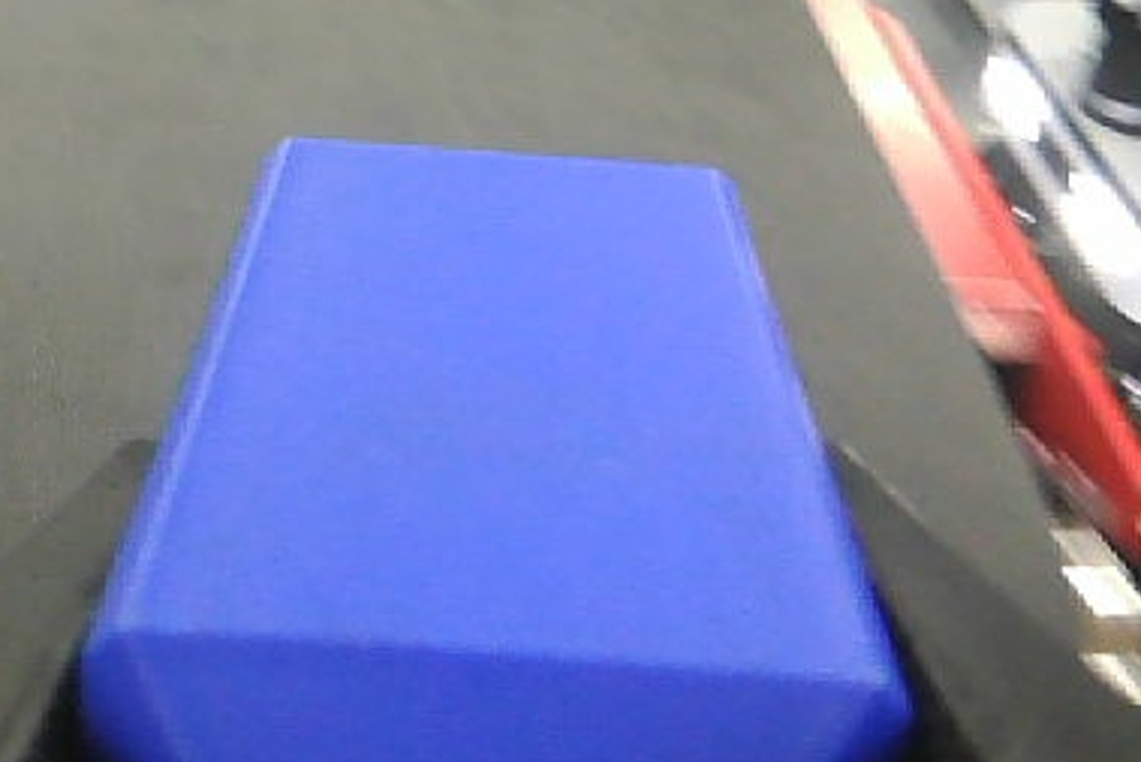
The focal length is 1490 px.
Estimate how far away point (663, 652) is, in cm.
8.6
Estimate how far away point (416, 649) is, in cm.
8.4
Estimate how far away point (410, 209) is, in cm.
14.3
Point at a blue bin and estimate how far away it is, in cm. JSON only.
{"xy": [486, 649], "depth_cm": 8.5}
